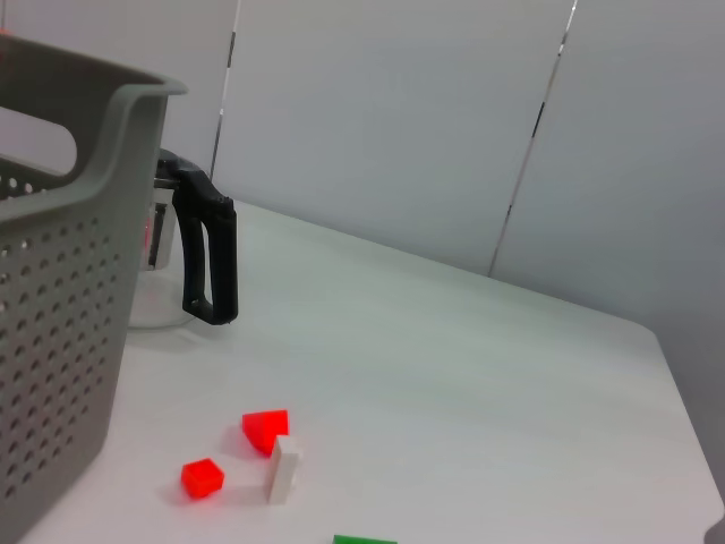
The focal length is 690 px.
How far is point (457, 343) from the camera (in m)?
0.629
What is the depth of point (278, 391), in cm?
47.3
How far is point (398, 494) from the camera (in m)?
0.394
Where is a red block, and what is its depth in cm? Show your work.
Pixel: (263, 427)
Edge pixels: (264, 412), (268, 455)
Size in pixels = sqrt((268 - 264)^2 + (455 - 412)^2) = 43 px
Actual size ≈ 2.5 cm
Distance from the camera = focal length * actual size / size in pixels = 690 * 2.5 / 43 = 40.1 cm
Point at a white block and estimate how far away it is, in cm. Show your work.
Pixel: (286, 456)
Edge pixels: (274, 503), (291, 437)
Size in pixels = sqrt((291 - 274)^2 + (503 - 437)^2) = 68 px
Actual size ≈ 3.5 cm
Distance from the camera = focal length * actual size / size in pixels = 690 * 3.5 / 68 = 35.5 cm
